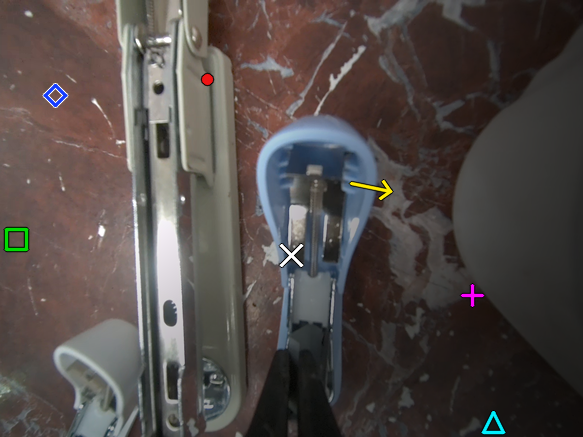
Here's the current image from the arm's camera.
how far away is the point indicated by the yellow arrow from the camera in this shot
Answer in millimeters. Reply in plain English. The camera sees the point indicated by the yellow arrow at a depth of 101 mm.
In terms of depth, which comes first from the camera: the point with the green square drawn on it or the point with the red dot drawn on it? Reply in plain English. Between the point with the green square drawn on it and the point with the red dot drawn on it, the one that comes first in depth is the point with the red dot drawn on it.
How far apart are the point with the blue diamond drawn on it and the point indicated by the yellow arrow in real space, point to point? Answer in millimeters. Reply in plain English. The point with the blue diamond drawn on it and the point indicated by the yellow arrow are 156 mm apart.
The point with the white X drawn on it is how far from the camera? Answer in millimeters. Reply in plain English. The depth at the point with the white X drawn on it is 86 mm.
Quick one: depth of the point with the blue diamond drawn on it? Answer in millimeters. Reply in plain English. The distance between the lens and the point with the blue diamond drawn on it is 114 mm.
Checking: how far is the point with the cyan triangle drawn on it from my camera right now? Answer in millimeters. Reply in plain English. The depth at the point with the cyan triangle drawn on it is 103 mm.
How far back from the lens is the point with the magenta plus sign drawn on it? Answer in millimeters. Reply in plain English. The point with the magenta plus sign drawn on it has a depth from the camera of 100 mm.
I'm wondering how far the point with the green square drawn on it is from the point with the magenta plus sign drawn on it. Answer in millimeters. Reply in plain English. The point with the magenta plus sign drawn on it and the point with the green square drawn on it sit about 214 mm from each other.
